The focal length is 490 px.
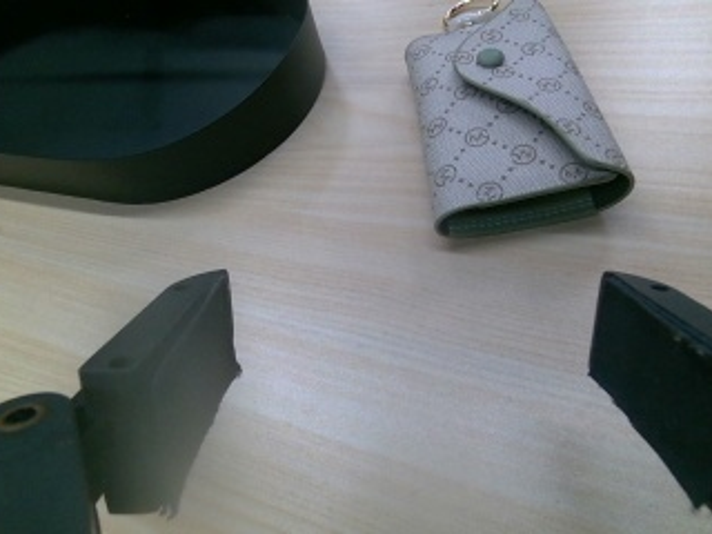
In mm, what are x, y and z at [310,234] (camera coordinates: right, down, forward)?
(-18, -13, 194)

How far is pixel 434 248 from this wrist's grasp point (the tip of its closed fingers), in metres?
0.067

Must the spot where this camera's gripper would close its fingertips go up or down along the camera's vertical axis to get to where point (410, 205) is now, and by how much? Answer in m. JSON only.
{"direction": "up", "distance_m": 0.030}

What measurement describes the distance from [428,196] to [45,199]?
196 millimetres

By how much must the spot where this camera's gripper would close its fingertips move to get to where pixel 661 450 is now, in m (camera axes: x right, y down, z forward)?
(0.039, 0.024, -0.034)

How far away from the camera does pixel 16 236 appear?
238 mm

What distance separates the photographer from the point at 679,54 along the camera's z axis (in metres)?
0.198

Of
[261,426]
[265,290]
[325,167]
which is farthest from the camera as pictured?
[325,167]

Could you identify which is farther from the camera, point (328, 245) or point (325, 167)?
point (325, 167)

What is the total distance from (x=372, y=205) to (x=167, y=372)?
13.3 cm

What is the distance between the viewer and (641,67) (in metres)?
0.200

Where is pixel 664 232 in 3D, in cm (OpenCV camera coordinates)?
(10.3, -1.2, 15.8)

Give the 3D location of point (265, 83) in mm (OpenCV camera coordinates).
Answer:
(-38, -78, 207)

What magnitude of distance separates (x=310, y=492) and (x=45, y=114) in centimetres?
27.9

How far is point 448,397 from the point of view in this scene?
146 millimetres

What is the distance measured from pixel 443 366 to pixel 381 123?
0.119 meters

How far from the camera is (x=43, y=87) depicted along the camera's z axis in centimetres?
31.2

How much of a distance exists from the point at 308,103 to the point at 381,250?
0.095 metres

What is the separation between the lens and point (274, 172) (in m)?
0.219

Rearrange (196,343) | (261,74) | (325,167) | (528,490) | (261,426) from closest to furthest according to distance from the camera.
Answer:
1. (196,343)
2. (528,490)
3. (261,426)
4. (325,167)
5. (261,74)

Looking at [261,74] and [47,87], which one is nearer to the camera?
[261,74]

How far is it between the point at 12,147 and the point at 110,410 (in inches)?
11.33

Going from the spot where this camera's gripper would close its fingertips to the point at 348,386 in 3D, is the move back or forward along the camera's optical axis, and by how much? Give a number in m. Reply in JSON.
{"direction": "forward", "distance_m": 0.044}

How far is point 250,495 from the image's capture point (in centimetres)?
14.5

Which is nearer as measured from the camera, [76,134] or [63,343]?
[63,343]

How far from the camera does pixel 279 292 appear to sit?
7.17 inches

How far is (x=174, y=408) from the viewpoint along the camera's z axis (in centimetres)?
7.4
